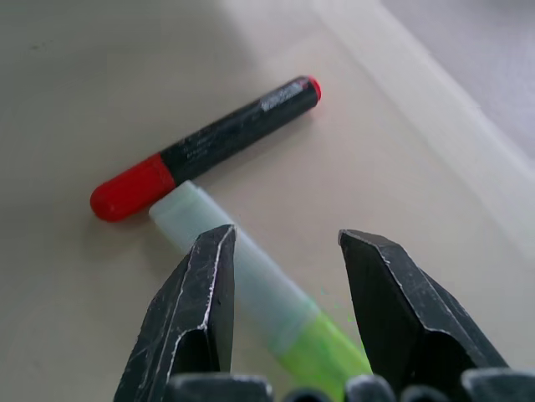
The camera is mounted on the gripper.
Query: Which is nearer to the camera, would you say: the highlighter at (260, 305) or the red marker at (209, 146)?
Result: The highlighter sits closer.
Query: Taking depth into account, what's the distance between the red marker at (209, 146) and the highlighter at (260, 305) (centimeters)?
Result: ~6.8 centimeters
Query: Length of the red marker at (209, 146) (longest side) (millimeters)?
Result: I'd put the red marker at (209, 146) at 114 millimeters.
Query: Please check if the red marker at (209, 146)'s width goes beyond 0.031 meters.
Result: No.
